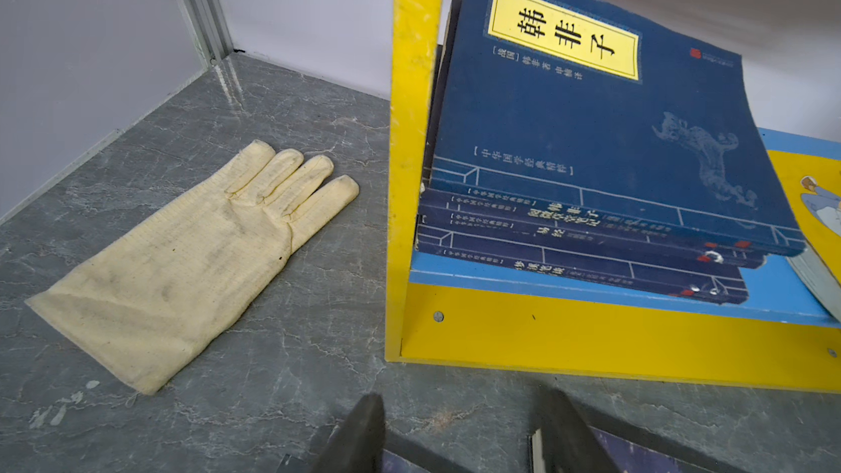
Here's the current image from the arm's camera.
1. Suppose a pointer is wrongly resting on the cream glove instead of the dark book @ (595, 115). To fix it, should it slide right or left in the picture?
right
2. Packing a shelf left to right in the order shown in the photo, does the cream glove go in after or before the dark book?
before
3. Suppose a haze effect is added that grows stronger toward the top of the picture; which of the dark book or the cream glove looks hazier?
the dark book
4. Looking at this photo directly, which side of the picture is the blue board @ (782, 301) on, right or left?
right
